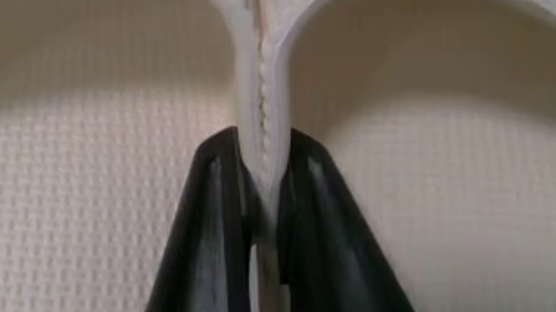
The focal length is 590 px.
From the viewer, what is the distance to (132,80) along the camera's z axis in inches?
8.05

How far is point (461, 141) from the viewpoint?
198 mm

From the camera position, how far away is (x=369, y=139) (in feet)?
0.639

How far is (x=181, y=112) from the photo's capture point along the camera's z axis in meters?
0.201

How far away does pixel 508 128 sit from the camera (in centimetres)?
20.2

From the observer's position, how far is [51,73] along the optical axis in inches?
7.93

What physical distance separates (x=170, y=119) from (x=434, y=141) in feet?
0.285

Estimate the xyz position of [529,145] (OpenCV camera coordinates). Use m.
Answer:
(0.081, -0.003, 0.201)

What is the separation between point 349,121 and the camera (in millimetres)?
195

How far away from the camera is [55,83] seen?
0.200 metres

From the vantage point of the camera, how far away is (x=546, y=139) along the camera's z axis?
0.650ft

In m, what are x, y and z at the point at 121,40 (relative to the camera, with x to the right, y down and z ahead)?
(-0.056, -0.041, 0.208)

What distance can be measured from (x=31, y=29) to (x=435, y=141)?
0.472ft

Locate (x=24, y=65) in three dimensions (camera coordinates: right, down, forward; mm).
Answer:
(-89, -32, 200)
